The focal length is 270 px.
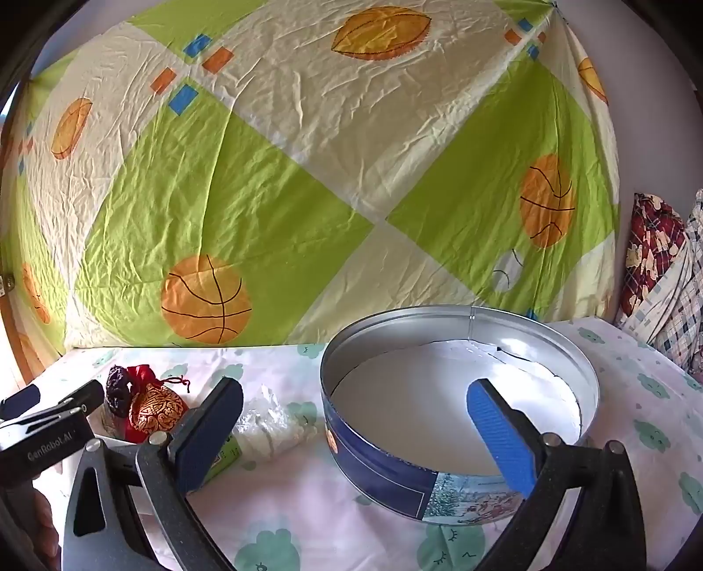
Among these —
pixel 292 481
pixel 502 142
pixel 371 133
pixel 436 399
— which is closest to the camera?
pixel 292 481

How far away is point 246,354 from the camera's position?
376 mm

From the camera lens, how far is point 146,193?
26.7 centimetres

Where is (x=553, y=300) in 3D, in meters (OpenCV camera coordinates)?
(0.370, -0.003, 0.403)

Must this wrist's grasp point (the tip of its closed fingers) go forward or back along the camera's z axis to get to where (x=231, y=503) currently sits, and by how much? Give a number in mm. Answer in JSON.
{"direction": "forward", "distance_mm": 21}

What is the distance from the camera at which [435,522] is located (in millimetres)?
132

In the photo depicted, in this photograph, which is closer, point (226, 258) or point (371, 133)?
point (371, 133)

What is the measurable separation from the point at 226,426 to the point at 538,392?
302mm

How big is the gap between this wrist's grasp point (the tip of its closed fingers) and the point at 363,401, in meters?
0.156

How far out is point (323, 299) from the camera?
14.97 inches

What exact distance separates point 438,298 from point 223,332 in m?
0.331

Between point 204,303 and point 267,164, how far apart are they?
0.208 metres

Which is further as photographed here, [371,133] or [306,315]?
[306,315]

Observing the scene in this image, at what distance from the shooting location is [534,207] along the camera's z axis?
345 millimetres

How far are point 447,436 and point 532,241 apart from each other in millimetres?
338

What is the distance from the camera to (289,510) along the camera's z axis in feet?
0.497

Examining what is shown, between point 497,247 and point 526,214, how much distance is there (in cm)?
8.0

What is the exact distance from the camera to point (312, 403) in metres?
0.276

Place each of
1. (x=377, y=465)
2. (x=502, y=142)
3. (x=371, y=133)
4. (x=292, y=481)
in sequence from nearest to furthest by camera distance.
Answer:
(x=377, y=465)
(x=292, y=481)
(x=371, y=133)
(x=502, y=142)

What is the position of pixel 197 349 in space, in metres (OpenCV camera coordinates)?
(-0.255, 0.077, 0.381)

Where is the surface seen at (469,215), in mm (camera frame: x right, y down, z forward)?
(168, -128, 355)

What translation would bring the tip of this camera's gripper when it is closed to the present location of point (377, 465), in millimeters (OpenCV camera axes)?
(12, 61, 10)

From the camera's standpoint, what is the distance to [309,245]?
0.332 meters

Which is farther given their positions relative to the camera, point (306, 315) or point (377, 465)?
point (306, 315)

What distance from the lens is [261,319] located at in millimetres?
376

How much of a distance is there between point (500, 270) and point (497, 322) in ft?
0.335

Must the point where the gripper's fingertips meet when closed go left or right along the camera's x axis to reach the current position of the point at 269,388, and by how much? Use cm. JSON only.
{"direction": "left", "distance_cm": 10.4}
